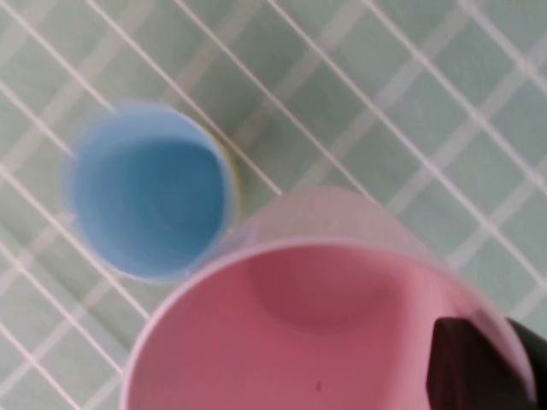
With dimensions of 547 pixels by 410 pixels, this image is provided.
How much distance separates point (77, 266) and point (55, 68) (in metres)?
0.130

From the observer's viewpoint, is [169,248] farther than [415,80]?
No

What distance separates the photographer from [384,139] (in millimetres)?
326

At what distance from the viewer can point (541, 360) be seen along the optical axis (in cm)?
9.1

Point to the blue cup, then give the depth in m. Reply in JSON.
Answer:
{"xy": [149, 191], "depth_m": 0.306}

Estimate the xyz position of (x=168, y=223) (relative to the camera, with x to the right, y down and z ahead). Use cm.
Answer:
(-5.9, 0.7, 31.1)

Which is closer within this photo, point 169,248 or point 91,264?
point 169,248

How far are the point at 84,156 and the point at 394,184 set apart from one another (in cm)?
18.7

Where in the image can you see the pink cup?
(316,325)

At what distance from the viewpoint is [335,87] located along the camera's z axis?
0.325m

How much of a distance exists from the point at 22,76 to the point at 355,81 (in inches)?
8.47

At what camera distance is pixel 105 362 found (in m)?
0.350

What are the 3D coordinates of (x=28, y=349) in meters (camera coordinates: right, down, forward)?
(-0.161, 0.094, 0.354)

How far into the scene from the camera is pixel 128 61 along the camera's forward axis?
332 mm

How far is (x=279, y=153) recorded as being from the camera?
0.330 m

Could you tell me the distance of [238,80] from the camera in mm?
329

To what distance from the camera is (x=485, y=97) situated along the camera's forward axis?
320mm

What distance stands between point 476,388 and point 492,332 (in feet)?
0.083
